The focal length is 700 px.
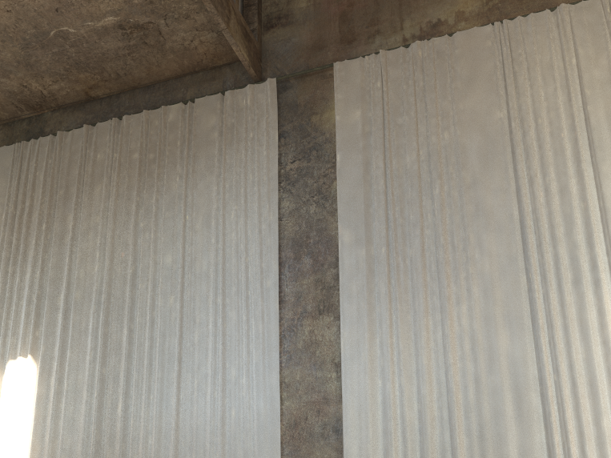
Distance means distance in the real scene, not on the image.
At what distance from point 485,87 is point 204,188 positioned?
14.9ft

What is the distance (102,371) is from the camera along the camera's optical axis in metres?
10.7

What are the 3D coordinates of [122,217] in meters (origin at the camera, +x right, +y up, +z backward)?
(-3.02, 0.18, -11.86)

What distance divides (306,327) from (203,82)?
5.07 m

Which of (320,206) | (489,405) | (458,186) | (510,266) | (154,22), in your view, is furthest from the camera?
(154,22)

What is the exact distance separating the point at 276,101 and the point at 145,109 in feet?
8.66

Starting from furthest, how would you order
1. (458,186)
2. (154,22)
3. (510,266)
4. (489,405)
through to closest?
(154,22) > (458,186) > (510,266) > (489,405)

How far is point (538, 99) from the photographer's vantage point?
10182 mm

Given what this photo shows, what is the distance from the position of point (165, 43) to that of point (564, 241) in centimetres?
721

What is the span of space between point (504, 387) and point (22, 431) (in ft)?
24.0

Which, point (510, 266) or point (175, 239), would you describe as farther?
point (175, 239)

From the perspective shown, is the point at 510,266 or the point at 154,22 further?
the point at 154,22

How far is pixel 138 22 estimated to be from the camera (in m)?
11.9

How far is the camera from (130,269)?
1133 cm

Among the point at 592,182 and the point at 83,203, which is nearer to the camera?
the point at 592,182

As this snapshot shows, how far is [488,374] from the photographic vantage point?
8.73 meters

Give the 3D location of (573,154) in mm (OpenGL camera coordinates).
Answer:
(3608, 990, -9694)

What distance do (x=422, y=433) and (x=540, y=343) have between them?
1854mm

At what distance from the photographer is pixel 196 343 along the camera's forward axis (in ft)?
34.0

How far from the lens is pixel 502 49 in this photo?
1074 centimetres

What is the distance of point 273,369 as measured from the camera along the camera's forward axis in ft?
32.1

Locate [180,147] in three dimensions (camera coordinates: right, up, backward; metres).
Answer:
(-2.08, 1.33, -12.09)

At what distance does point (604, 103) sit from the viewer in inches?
388
